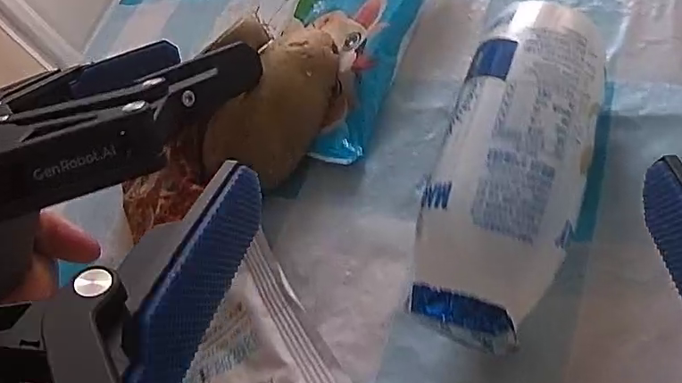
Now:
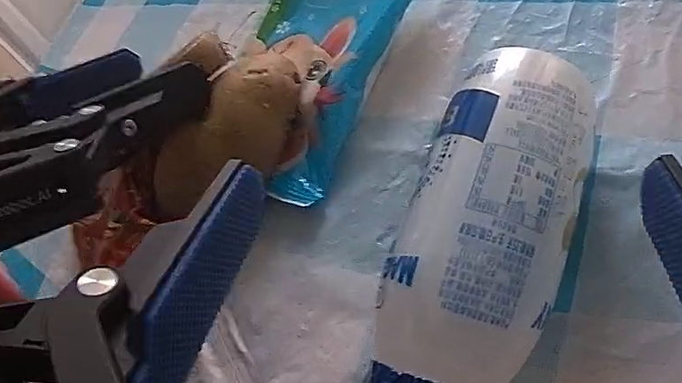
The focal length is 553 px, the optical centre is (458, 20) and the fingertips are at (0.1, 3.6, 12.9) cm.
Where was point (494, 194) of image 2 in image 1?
[516, 124]
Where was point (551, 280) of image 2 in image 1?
[571, 201]
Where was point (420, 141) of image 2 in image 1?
[450, 98]
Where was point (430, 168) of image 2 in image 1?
[459, 110]
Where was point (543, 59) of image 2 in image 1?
[558, 11]
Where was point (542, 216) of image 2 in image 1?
[560, 143]
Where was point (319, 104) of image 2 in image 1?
[356, 70]
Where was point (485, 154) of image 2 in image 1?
[507, 91]
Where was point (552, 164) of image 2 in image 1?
[566, 98]
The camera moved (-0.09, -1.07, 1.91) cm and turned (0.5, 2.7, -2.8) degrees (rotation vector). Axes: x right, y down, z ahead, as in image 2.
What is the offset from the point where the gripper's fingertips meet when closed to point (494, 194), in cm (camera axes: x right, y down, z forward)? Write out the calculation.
Match in image 1: (516, 124)
Lens distortion: small
With the camera's turn undone = (516, 124) rotated by (-0.5, -2.7, 2.8) degrees = (485, 131)
Parallax in y = 131 - 194 = -63 px
Pixels from centre = 131 - 20 = 111 px
Depth = (focal length * move down - pixels from centre * move ahead) / parallax = (553 * (-1.07) - 111 * 1.91) / (-63) = (-591.71 - 212.01) / (-63) = -803.72 / (-63) = 12.8 cm
Right of the camera ~ 0.9 cm
Down from the camera ~ 4.2 cm
From the fingertips = (right, down, depth) - fingertips = (0.9, 4.2, 12.8) - (0.1, 3.6, 12.9) = (0.8, 0.6, -0.1) cm
Would closing now pinch that exact spot? yes
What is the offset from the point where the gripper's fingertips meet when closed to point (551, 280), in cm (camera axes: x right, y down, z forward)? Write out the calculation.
Match in image 1: (571, 201)
Lens distortion: too large to triangulate
Depth by eye ~ 11.5 cm
Right of the camera ~ 2.1 cm
Down from the camera ~ 5.9 cm
From the fingertips = (right, down, depth) - fingertips = (2.1, 5.9, 11.5) - (0.1, 3.6, 12.9) = (2.0, 2.3, -1.4) cm
Would closing now pinch that exact spot? no
